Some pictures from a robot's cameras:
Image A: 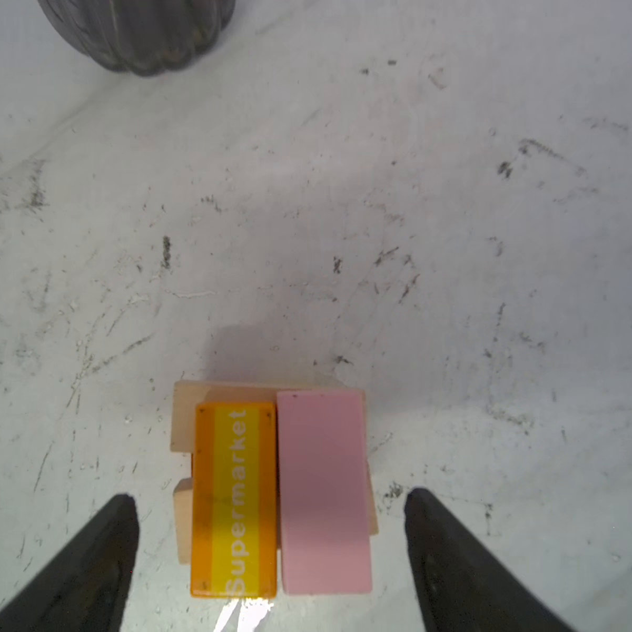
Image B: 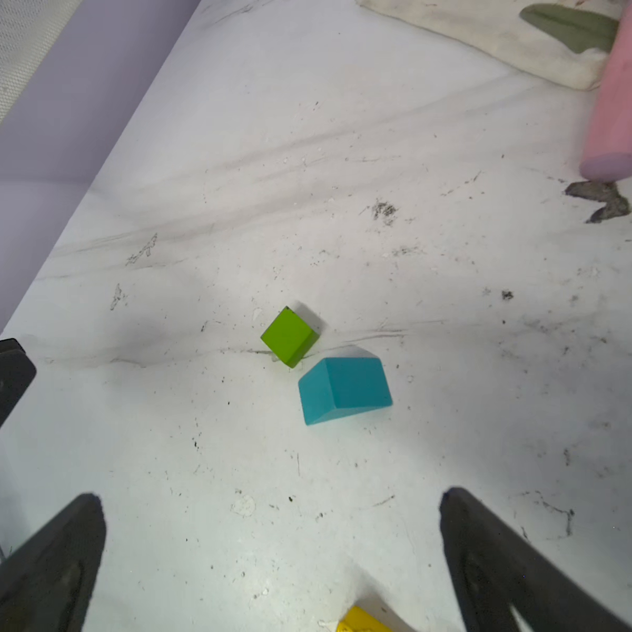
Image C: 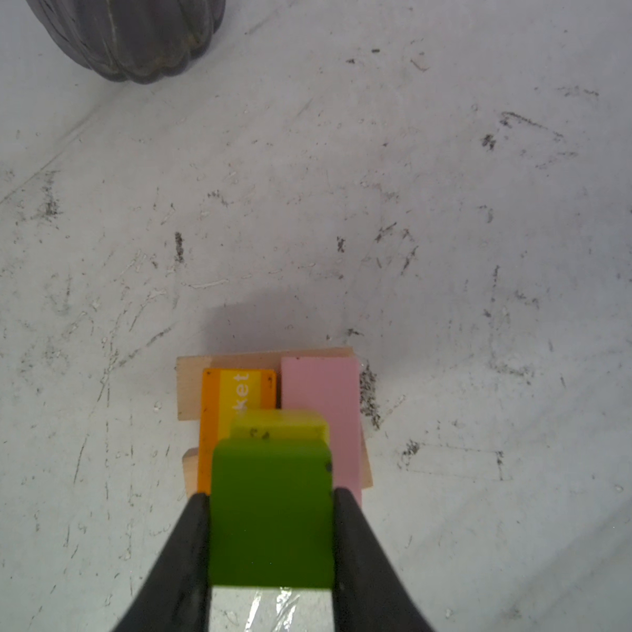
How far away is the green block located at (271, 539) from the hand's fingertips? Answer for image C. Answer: My estimate: 0.4 inches.
